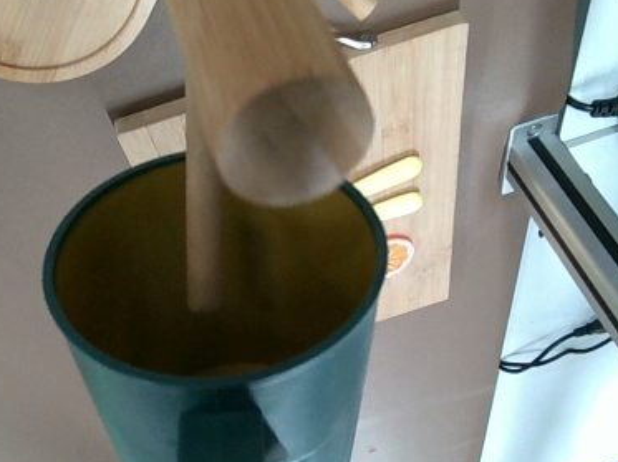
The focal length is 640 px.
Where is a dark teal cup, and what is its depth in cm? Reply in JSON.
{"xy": [226, 403], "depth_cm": 13.9}
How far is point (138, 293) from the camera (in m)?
0.194
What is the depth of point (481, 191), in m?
0.572
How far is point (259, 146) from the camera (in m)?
0.091
